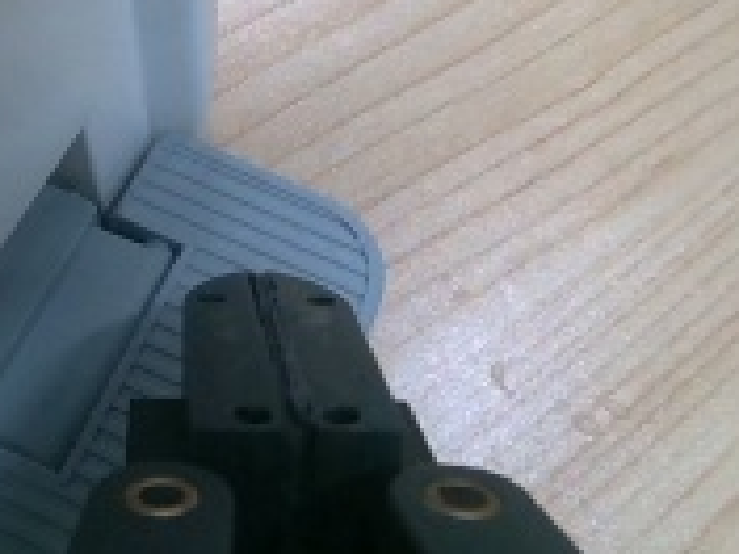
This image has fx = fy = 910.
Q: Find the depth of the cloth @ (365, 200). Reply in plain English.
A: I don't see any cloth in this image.
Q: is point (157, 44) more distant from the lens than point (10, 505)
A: Yes
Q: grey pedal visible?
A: Yes
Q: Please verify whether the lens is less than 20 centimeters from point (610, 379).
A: Yes
